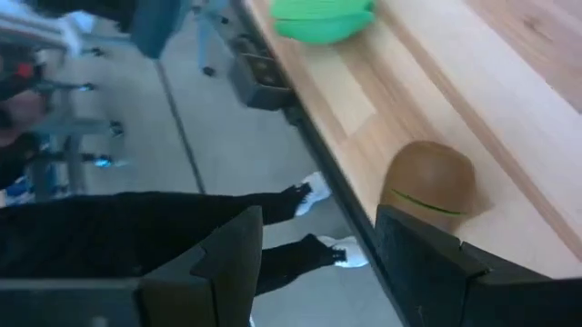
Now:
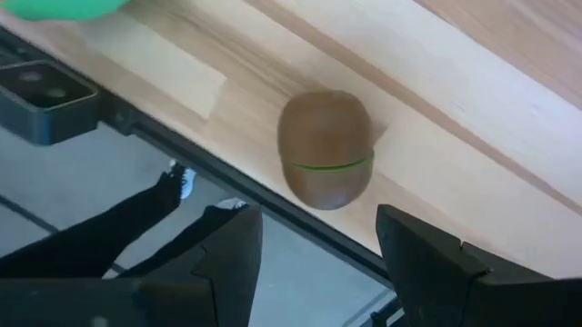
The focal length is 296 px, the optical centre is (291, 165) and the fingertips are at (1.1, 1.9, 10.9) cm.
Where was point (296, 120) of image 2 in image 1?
[408, 154]
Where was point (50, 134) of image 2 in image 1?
[252, 100]
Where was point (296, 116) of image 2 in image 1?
[410, 151]
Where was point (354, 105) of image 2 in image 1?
[463, 164]
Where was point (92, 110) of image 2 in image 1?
[281, 98]
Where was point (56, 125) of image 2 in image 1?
[258, 97]
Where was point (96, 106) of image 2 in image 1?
[284, 97]
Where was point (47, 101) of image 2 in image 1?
[262, 81]
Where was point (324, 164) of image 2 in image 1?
[416, 197]
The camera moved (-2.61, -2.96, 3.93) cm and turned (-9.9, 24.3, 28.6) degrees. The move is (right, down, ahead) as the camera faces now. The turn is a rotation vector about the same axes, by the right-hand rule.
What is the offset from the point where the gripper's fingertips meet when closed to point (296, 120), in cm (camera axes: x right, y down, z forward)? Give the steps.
Same point in image 1: (408, 154)
Lens distortion: small
With the camera's turn undone = (408, 154) rotated by (9.9, -24.3, -28.6) degrees = (252, 82)
Parallax in x = 252 - 296 = -44 px
Pixels from centre = 252 - 291 = -39 px
Depth = (focal length * move right - pixels from centre * move ahead) / parallax = (296 * (-2.61) - (-39) * 3.93) / (-44) = (-772.56 - (-153.27)) / (-44) = -619.29 / (-44) = 14.1 cm
Right of the camera = (x - centre x) * depth / focal length = (296 - 291) * 14.1 / 296 = 0.2 cm
Down from the camera = (y - centre y) * depth / focal length = (120 - 165) * 14.1 / 296 = -2.1 cm
Offset = (right, down, depth) - fingertips = (0.2, -2.1, 14.1) - (1.1, 1.9, 10.9) = (-0.9, -4.0, 3.2) cm
Between the fingers? no
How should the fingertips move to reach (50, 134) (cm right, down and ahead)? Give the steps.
Same point in image 1: (252, 100)
Lens distortion: small
With the camera's turn undone = (252, 100) rotated by (9.9, -24.3, -28.6) degrees = (56, 97)
Parallax in y = 97 - 134 = -37 px
Pixels from centre = 97 - 165 = -68 px
Depth = (focal length * move down - pixels from centre * move ahead) / parallax = (296 * (-2.96) - (-68) * 3.93) / (-37) = (-876.16 - (-267.24)) / (-37) = -608.92 / (-37) = 16.5 cm
Right of the camera: about -13.7 cm
Down from the camera: about -1.7 cm
Offset = (right, down, depth) - fingertips = (-13.7, -1.7, 16.5) - (1.1, 1.9, 10.9) = (-14.8, -3.6, 5.6) cm
Between the fingers? no
